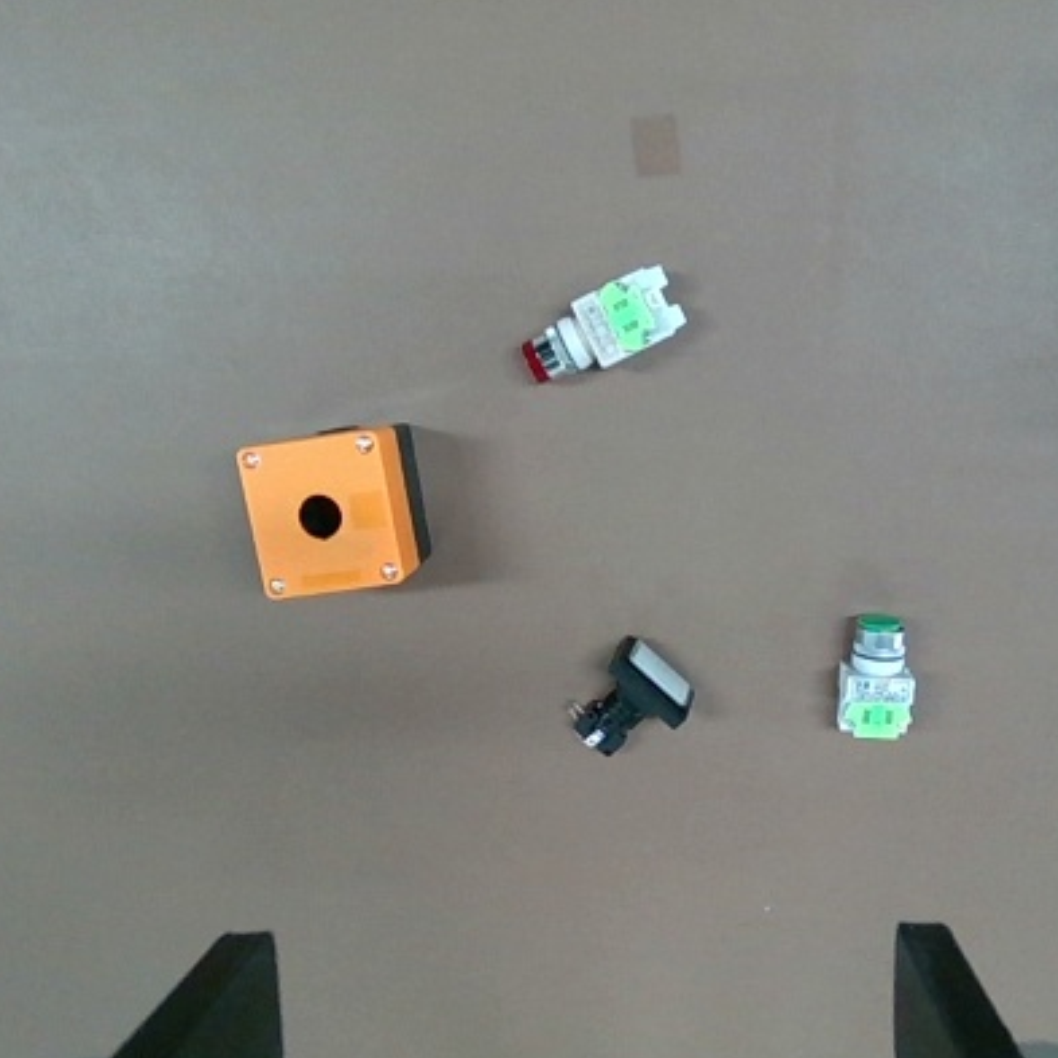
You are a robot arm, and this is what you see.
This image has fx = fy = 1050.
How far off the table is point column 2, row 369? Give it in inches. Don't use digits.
Zero inches

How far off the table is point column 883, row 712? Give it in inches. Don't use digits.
One inch

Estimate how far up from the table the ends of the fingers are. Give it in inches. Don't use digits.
Seventeen inches

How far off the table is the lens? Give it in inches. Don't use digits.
Twenty-two inches

